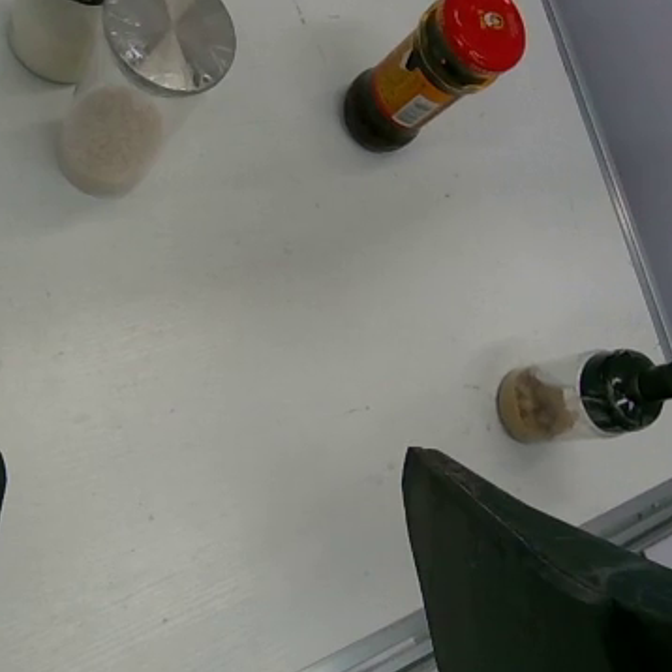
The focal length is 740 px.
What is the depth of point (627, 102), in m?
0.714
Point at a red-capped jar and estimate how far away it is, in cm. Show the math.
Pixel: (468, 38)
Opposite edges: (358, 142), (510, 0)
Apparent size = √((510 − 358)² + (142 − 0)²) = 208 px
Physical size ≈ 14.3 cm
Depth = focal length × physical size ÷ apparent size = 740 × 14.3 ÷ 208 = 50.9 cm
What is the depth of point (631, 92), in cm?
70.8
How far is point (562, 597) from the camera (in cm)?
7.9
